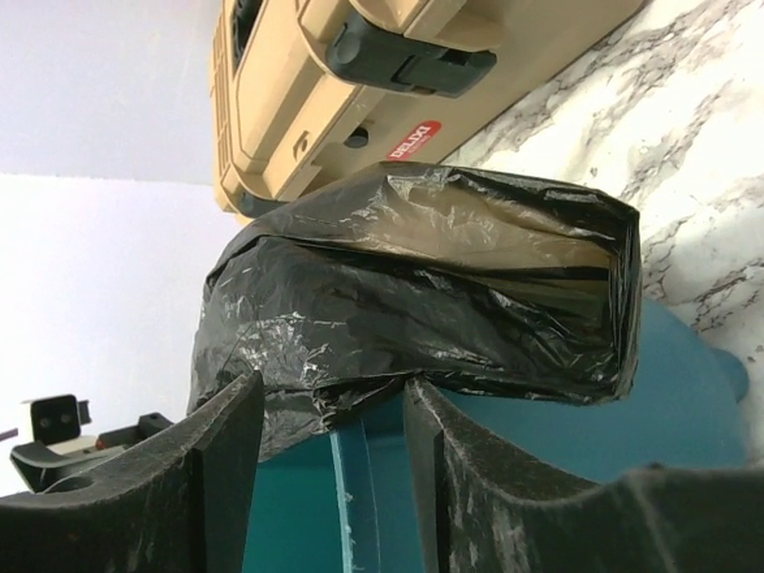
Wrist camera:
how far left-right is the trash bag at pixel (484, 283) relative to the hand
right: 4.8cm
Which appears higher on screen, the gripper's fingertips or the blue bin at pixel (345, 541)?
the gripper's fingertips
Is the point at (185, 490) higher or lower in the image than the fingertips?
lower
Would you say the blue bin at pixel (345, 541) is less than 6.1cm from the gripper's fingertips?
yes
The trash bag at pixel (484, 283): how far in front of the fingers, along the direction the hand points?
3.0cm
